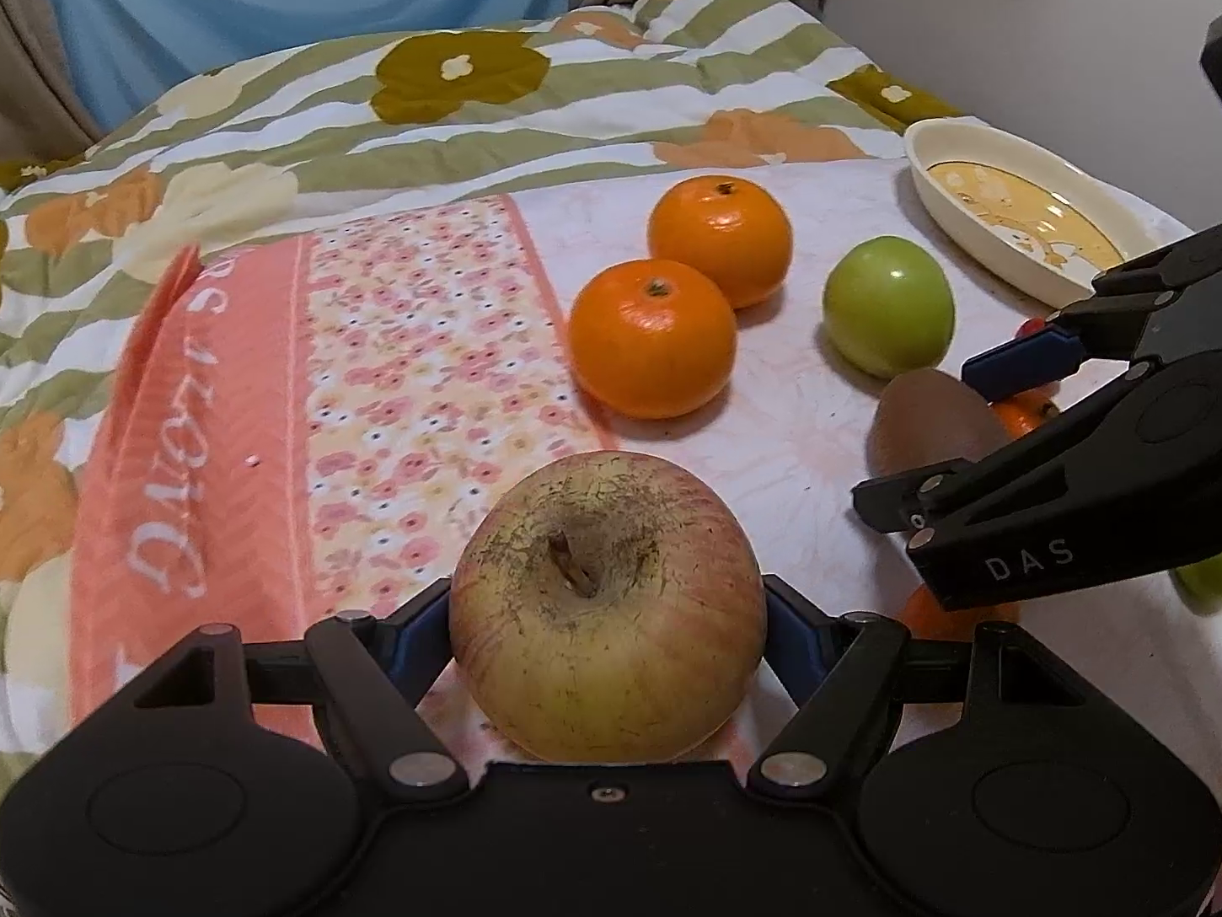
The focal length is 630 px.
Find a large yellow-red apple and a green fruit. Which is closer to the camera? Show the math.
Large yellow-red apple: at (608, 592), depth ≈ 11.7 cm
Green fruit: at (888, 303), depth ≈ 20.4 cm
Compare the depths: 11.7 < 20.4
Answer: large yellow-red apple
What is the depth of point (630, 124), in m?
0.720
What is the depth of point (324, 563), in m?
0.181
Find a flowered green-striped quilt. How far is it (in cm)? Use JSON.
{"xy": [710, 76], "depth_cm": 77.4}
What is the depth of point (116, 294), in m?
0.547
